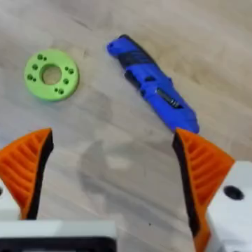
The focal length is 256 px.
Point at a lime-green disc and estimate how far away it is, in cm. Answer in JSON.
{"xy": [52, 73], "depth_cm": 44.8}
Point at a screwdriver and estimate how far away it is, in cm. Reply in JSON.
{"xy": [153, 84], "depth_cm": 41.1}
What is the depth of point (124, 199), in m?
0.44
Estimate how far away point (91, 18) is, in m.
0.46
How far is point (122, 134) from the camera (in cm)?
44.7
